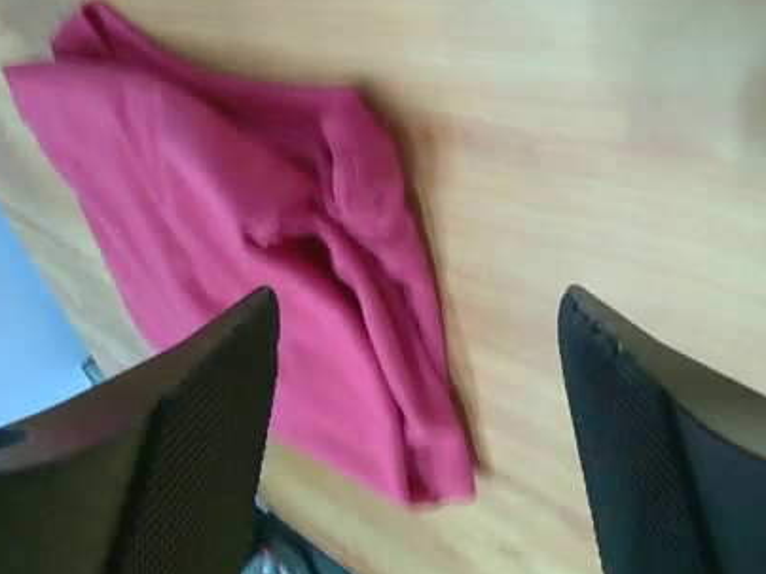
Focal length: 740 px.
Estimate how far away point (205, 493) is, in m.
0.10
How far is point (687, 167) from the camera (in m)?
0.17
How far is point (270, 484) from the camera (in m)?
0.60
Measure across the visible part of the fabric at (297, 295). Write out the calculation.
Actual span ≈ 22.4 cm
Endpoints: (164, 50), (412, 504)
Apparent span = sqrt((412 - 164)^2 + (504 - 50)^2) = 517 px
